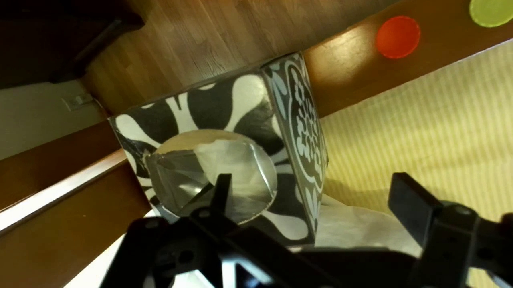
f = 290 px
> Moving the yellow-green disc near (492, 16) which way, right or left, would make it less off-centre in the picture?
left
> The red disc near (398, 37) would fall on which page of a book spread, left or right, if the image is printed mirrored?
left
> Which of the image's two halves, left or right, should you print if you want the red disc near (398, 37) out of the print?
left
